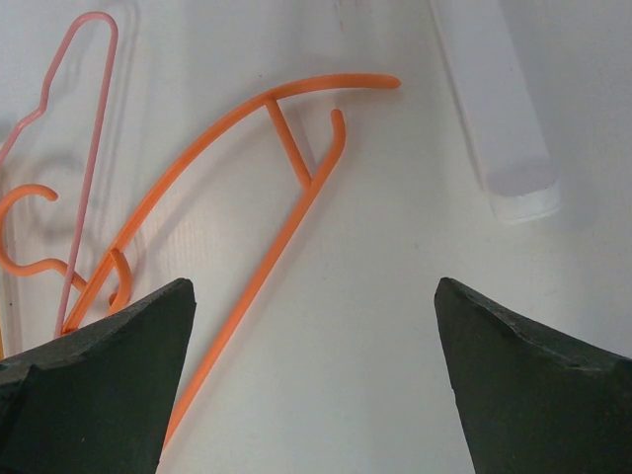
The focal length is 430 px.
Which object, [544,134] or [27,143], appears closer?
[544,134]

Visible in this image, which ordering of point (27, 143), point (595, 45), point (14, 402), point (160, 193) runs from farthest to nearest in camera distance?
point (27, 143) → point (160, 193) → point (595, 45) → point (14, 402)

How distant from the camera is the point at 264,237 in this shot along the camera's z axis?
0.811 feet

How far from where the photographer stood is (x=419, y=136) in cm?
22.7

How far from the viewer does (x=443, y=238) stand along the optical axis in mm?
218

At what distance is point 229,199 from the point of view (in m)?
0.256

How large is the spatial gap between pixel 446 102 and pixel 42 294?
0.287 m

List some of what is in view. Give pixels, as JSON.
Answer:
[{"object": "orange hanger", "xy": [214, 131]}]

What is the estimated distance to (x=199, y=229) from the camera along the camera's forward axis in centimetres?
26.0

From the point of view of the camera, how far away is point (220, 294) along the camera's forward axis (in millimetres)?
252

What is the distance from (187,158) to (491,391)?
222 millimetres

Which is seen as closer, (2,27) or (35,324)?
(35,324)

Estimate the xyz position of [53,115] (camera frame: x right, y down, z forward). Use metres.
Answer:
(-0.189, -0.088, 0.306)

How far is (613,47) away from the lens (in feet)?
0.668

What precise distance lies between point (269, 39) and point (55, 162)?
0.174 meters

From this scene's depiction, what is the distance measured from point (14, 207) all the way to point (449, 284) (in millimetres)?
314

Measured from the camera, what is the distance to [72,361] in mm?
78

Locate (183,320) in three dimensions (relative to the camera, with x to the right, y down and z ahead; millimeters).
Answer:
(-43, 27, 137)
